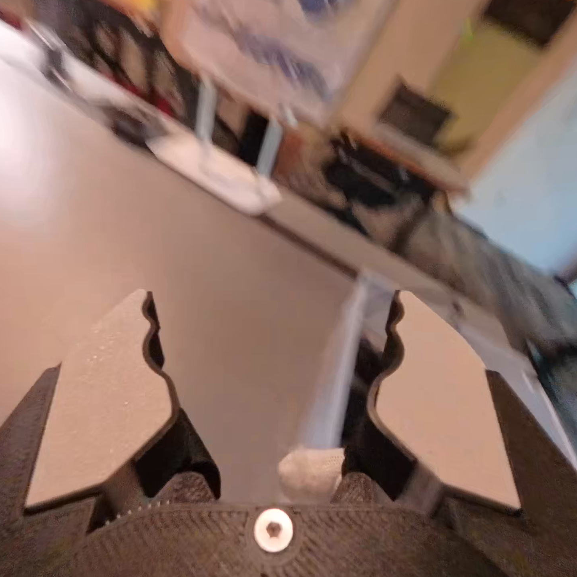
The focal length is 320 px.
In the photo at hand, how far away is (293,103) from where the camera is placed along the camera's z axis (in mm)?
509

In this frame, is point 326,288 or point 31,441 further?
point 326,288

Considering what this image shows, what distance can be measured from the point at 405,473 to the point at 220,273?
0.371m

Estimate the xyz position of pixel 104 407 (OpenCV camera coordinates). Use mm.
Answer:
(-43, 28, 70)

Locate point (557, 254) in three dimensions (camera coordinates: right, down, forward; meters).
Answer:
(3.322, -0.388, 4.239)

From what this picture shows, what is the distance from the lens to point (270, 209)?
620 mm

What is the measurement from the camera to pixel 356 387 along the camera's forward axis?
1.000 ft

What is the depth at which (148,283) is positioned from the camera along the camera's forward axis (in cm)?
34.7

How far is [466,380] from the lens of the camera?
83 millimetres

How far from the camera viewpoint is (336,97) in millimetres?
494

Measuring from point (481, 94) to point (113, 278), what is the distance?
5774mm

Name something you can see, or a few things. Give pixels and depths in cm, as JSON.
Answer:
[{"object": "pale upright bar", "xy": [342, 360], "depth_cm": 25.9}, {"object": "grey table", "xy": [56, 256], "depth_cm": 32.0}]

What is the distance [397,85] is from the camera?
7.265 feet

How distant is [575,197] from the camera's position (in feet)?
12.897

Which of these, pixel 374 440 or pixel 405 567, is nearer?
pixel 405 567

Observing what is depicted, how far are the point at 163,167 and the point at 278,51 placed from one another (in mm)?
253

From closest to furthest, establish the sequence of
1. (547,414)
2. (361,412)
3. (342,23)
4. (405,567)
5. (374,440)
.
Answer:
1. (405,567)
2. (374,440)
3. (361,412)
4. (547,414)
5. (342,23)

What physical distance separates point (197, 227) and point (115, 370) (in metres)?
0.413
